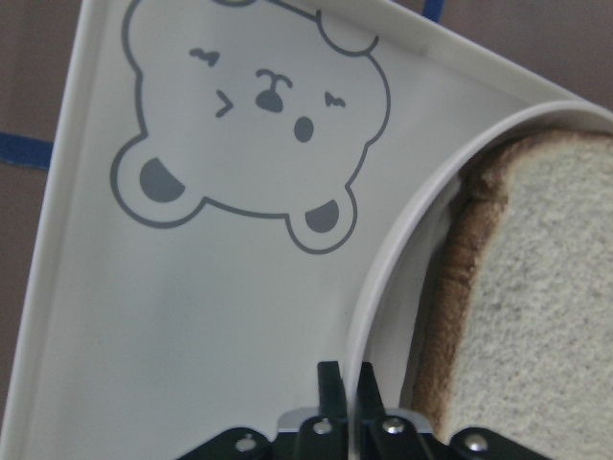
(1) Can you measure pixel 552,284 to pixel 294,446?
A) 3.8 cm
B) 7.0 cm
C) 13.0 cm
Solution: C) 13.0 cm
(2) Can you measure pixel 568,76 to pixel 421,308?
A) 102.9 cm
B) 33.3 cm
C) 18.9 cm
D) 58.5 cm
Solution: C) 18.9 cm
(3) Can you measure pixel 394,177 to pixel 347,313?
A) 4.2 cm
B) 7.1 cm
Solution: B) 7.1 cm
(4) Please tell me the depth of pixel 347,313 as seen from the camera.
A) 40.1 cm
B) 21.8 cm
C) 73.8 cm
Solution: B) 21.8 cm
(5) Is the gap between the camera and pixel 568,76 smaller than 20 cm?
A) Yes
B) No
Solution: B) No
